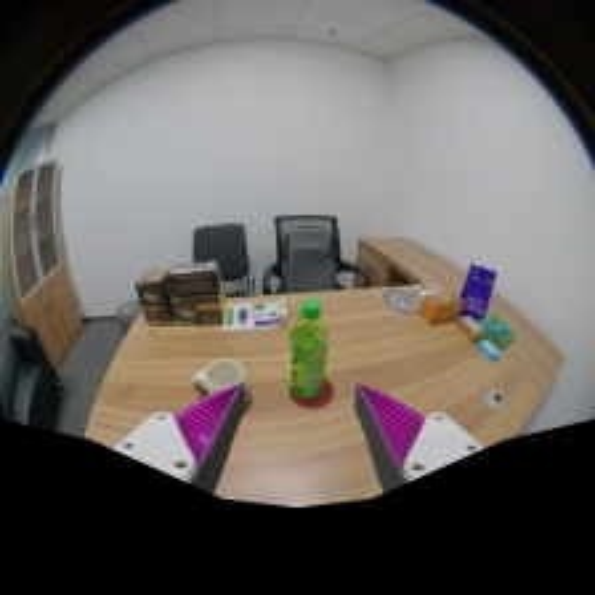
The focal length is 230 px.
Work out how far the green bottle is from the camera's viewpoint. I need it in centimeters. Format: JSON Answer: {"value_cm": 36.7}
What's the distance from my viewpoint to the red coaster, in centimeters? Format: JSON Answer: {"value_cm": 41.4}
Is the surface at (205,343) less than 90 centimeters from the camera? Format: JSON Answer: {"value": true}
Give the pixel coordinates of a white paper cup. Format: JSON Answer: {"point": [221, 381]}
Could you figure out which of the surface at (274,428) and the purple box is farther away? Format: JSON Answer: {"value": "purple box"}
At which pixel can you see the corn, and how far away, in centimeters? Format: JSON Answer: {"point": null, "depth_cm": null}
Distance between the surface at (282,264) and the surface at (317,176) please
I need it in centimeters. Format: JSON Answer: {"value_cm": 80.4}
